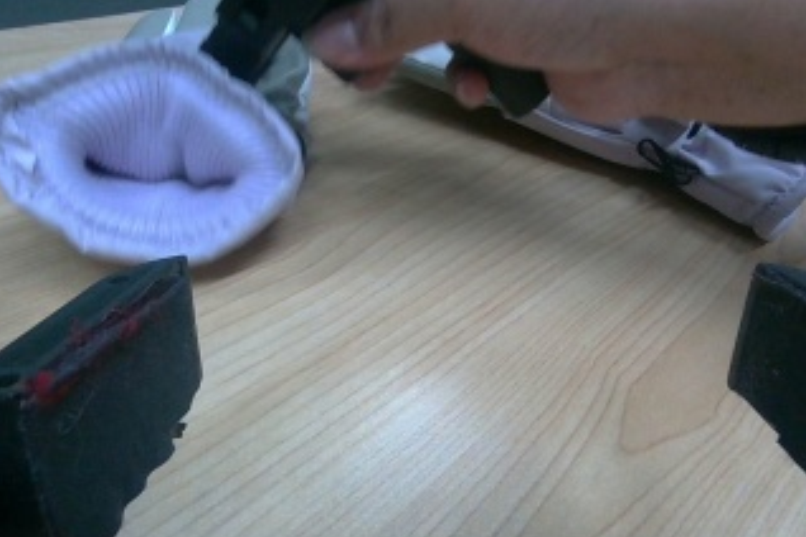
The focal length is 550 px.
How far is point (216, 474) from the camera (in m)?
0.14
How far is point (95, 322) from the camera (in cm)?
6.6
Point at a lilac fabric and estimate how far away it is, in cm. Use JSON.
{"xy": [143, 153], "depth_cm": 19.6}
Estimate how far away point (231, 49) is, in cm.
18.0
